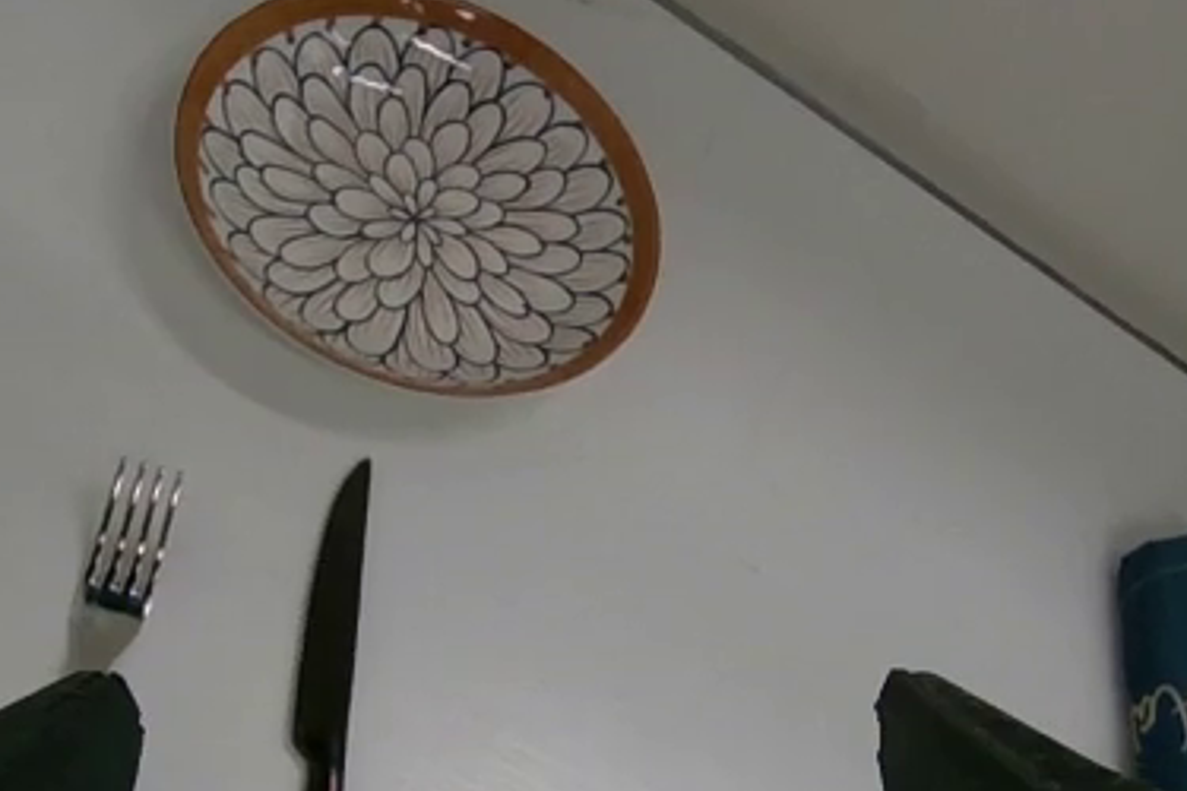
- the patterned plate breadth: 8 inches
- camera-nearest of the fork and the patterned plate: the fork
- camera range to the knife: 18 inches
